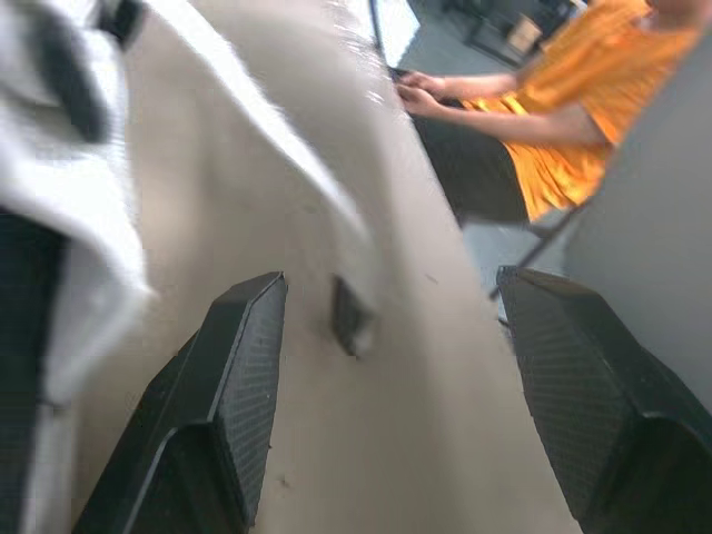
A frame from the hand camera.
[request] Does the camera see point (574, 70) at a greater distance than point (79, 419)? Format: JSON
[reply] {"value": true}
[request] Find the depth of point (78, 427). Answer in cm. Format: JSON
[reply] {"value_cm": 7.6}
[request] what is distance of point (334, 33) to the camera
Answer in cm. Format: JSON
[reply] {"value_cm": 28.0}
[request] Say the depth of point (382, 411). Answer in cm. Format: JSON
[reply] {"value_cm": 11.5}
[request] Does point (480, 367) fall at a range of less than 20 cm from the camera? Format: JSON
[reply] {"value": true}
